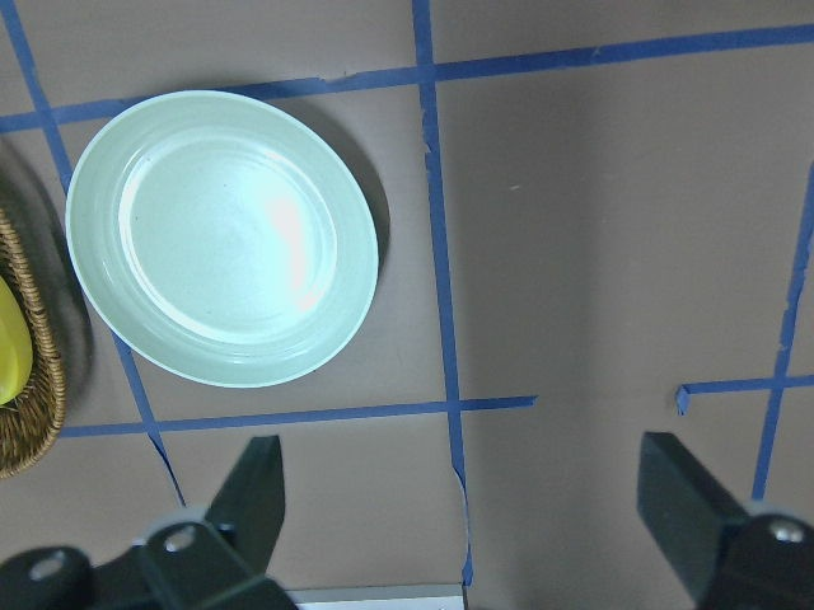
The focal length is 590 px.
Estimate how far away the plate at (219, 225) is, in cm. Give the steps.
Real size: about 19.4 cm
Opposite edges: (108, 125), (335, 352)
Size in pixels = sqrt((335 - 108)^2 + (352 - 125)^2) = 321 px
Depth = focal length * real size / size in pixels = 590 * 19.4 / 321 = 35.7 cm
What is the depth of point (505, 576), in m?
0.521
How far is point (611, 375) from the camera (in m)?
0.432
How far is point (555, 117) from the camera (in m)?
0.358
